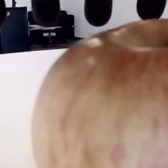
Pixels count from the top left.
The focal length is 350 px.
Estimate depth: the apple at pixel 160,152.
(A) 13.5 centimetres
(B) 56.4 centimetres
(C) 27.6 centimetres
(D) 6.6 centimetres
(D) 6.6 centimetres
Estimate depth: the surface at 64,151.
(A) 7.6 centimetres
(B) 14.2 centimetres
(A) 7.6 centimetres
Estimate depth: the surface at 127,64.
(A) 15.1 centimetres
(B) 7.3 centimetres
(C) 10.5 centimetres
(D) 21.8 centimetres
(B) 7.3 centimetres
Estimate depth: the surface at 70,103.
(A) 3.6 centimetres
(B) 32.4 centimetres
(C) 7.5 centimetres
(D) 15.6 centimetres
(C) 7.5 centimetres
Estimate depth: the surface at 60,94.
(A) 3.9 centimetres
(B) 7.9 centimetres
(B) 7.9 centimetres
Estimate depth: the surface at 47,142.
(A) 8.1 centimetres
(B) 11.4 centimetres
(A) 8.1 centimetres
